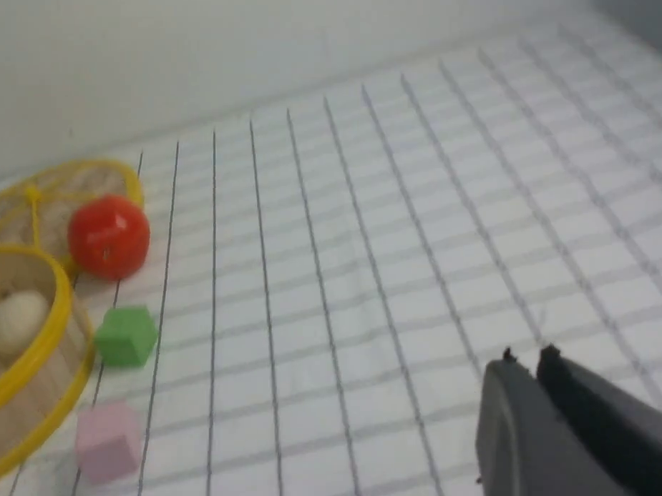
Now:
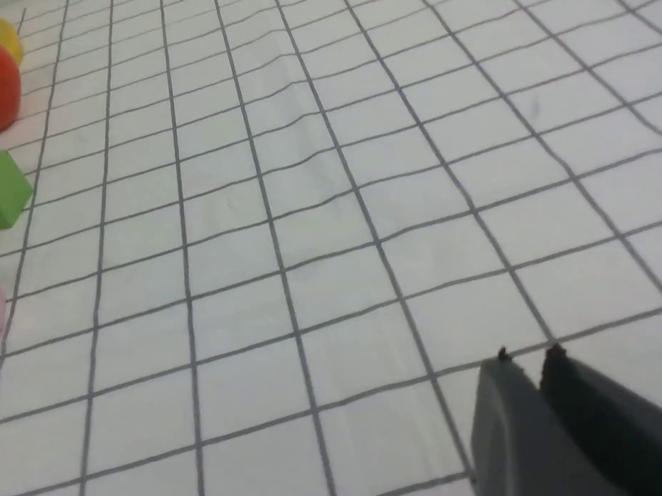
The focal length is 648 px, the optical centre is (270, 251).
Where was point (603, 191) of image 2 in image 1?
hidden
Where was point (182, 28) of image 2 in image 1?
[275, 197]
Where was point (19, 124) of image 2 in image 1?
[145, 269]
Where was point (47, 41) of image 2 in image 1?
[163, 189]
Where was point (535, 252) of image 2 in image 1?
hidden
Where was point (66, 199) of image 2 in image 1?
[184, 347]
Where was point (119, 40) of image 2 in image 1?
[223, 200]
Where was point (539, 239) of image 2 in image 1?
hidden
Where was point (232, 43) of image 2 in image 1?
[316, 219]
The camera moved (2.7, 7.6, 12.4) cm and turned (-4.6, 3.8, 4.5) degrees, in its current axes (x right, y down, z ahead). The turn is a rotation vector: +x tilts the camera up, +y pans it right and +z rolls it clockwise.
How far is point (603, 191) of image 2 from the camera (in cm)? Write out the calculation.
In image 1: hidden, so can't triangulate
Estimated depth ≈ 29.7 cm
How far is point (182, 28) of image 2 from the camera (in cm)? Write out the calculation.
In image 1: (275, 197)
Lens distortion: small
Corrected for the turn = (275, 197) rotated by (4.6, -3.8, -4.5) degrees = (225, 145)
Parallax in y = 145 − 28 = 117 px
Pixels from centre = 145 − 251 = -106 px
Depth = (focal length × move down − pixels from centre × move ahead) ÷ parallax = (648 × 7.6 − (-106) × 12.4) ÷ 117 = (4924.8 − (-1314.4)) ÷ 117 = 6239.2 ÷ 117 = 53.3 cm
